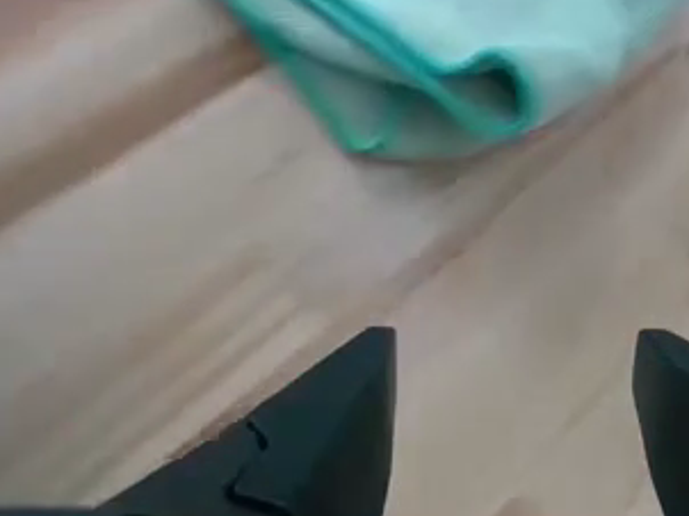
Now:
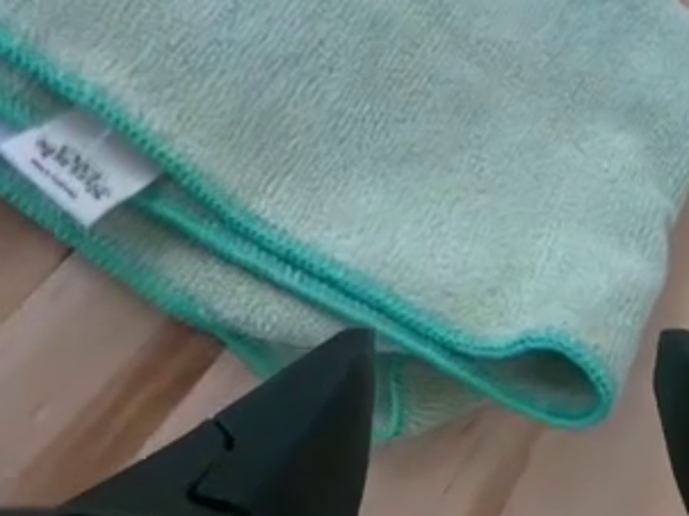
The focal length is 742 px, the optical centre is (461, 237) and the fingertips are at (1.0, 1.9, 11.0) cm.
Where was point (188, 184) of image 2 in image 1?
out of view
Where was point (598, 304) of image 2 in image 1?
[545, 58]
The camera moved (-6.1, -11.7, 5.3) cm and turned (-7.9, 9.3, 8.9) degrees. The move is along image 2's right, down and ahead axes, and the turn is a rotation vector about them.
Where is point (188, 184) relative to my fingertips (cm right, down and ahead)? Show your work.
Same point in image 1: out of view, so can't triangulate
Estimated depth: about 17.9 cm
Right of the camera = (x - centre x) * depth / focal length = (188 - 461) * 17.9 / 742 = -6.6 cm
Down from the camera = (y - centre y) * depth / focal length = (184 - 237) * 17.9 / 742 = -1.3 cm
From the fingertips = (right, down, depth) - fingertips = (-6.6, -1.3, 17.9) - (1.0, 1.9, 11.0) = (-7.6, -3.2, 6.9) cm
Between the fingers? no
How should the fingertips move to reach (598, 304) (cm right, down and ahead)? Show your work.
Same point in image 1: (545, 58)
Lens distortion: small
Without the rotation = (545, 58) rotated by (7.9, -9.3, -8.9) degrees = (387, -56)
Shift in y = -56 - 304 = -360 px
Pixels from centre = -56 - 237 = -293 px
Depth = (focal length * move down - pixels from centre * move ahead) / shift = (742 * (-11.7) - (-293) * 5.3) / (-360) = (-8681.4 - (-1552.9)) / (-360) = -7128.5 / (-360) = 19.8 cm
Right of the camera = (x - centre x) * depth / focal length = (598 - 461) * 19.8 / 742 = 3.7 cm
Down from the camera = (y - centre y) * depth / focal length = (304 - 237) * 19.8 / 742 = 1.8 cm
From the fingertips = (right, down, depth) - fingertips = (3.7, 1.8, 19.8) - (1.0, 1.9, 11.0) = (2.7, -0.1, 8.8) cm
Between the fingers? no
